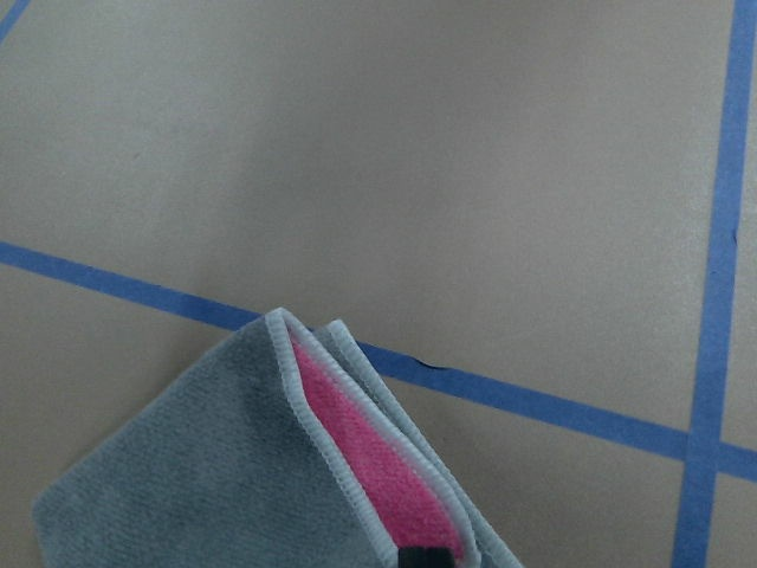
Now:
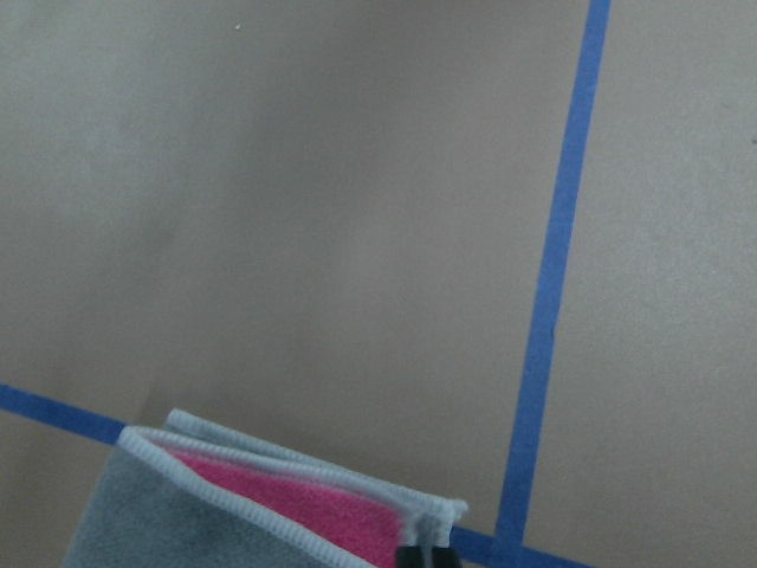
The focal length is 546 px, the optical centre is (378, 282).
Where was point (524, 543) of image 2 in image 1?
[722, 439]
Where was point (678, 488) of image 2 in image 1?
out of view
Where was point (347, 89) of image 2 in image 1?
out of view
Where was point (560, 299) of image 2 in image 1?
out of view
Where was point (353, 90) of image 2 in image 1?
out of view
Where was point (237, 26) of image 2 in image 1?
out of view
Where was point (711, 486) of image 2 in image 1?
out of view
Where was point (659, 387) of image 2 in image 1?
out of view
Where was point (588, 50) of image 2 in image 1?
out of view
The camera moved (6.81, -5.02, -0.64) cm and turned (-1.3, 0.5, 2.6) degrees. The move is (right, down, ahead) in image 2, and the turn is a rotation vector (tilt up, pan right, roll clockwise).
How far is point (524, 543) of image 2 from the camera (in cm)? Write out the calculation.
Match in image 1: (722, 439)
Lens distortion: small
Without the rotation = (722, 439) rotated by (1.3, -0.5, -2.6) degrees = (720, 409)
Shift in x = 720 - 524 = 196 px
Pixels from centre = 720 - 378 = 342 px
Depth = (focal length * move right - pixels from centre * move ahead) / shift = (546 * 6.81 - 342 * (-0.64)) / 196 = (3718.26 - (-218.88)) / 196 = 3937.14 / 196 = 20.1 cm
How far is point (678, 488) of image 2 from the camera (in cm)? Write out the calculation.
Match in image 1: out of view, so can't triangulate
Depth by eye: about 19.9 cm
